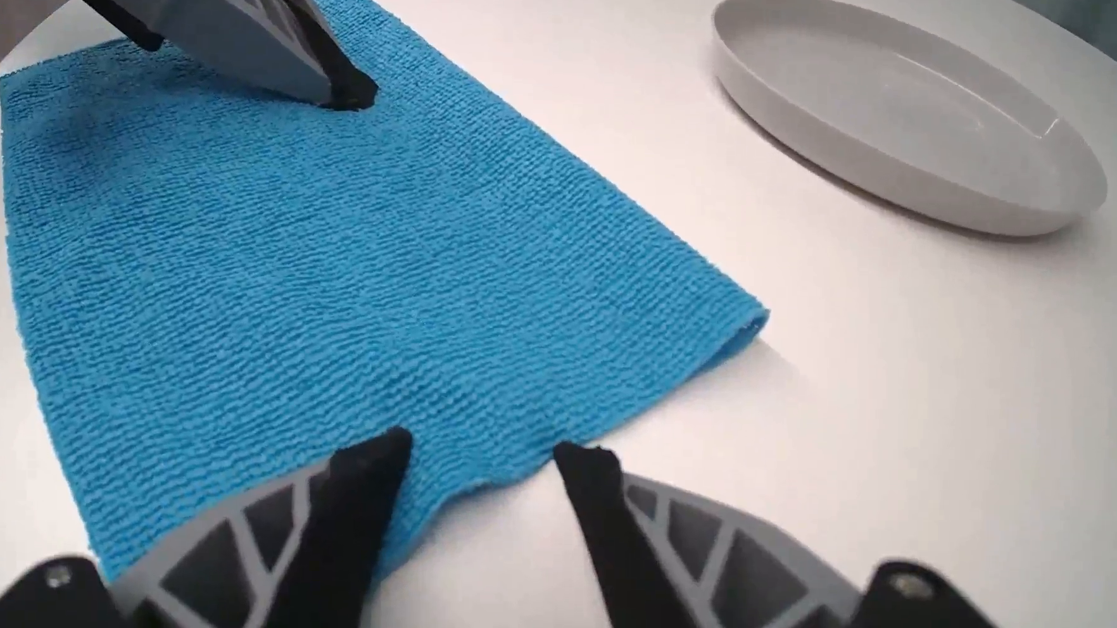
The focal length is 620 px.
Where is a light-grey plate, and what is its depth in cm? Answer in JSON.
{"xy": [872, 97], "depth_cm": 27.1}
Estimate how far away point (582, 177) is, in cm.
17.8
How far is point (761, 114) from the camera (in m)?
0.226
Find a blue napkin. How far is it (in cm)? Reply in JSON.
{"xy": [259, 280], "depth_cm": 14.7}
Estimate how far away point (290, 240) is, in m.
0.158
